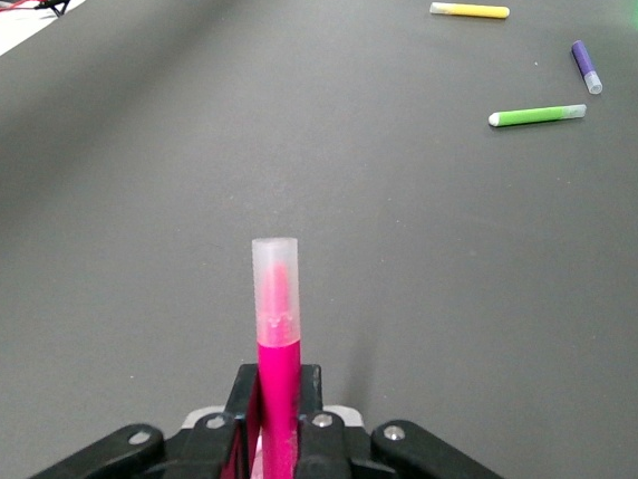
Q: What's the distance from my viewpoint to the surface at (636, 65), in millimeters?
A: 647 mm
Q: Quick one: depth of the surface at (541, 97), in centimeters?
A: 56.8 cm
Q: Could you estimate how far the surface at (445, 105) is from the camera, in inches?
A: 21.1 in
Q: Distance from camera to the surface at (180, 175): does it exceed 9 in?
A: yes
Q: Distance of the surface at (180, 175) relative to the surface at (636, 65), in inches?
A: 26.5 in
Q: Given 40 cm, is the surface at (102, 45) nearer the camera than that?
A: no
